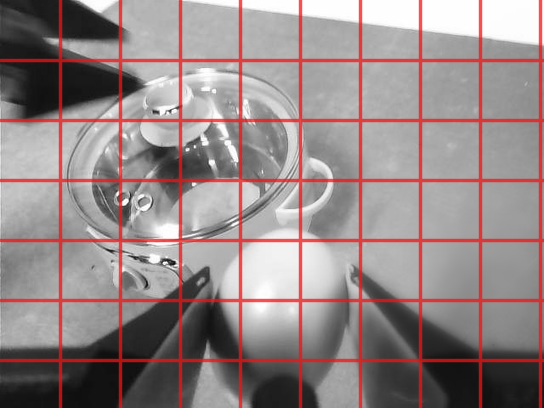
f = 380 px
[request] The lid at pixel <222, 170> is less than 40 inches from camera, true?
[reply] yes
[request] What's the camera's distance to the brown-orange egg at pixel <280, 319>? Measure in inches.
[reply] The camera is 4 inches from the brown-orange egg at pixel <280, 319>.
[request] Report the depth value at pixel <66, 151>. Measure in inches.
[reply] I'd say 24 inches.
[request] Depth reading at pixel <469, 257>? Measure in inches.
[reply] Its depth is about 17 inches.
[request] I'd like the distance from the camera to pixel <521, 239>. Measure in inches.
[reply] Maybe 17 inches.
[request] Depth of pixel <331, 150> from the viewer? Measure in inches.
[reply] Roughly 22 inches from the viewpoint.
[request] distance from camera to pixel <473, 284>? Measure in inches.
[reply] Pixel <473, 284> sits about 16 inches away.
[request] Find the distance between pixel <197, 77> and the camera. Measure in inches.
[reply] Looks like 18 inches.
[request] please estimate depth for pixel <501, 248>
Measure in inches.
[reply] About 17 inches from the camera.
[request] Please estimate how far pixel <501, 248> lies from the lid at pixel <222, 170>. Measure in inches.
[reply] approx 14 inches
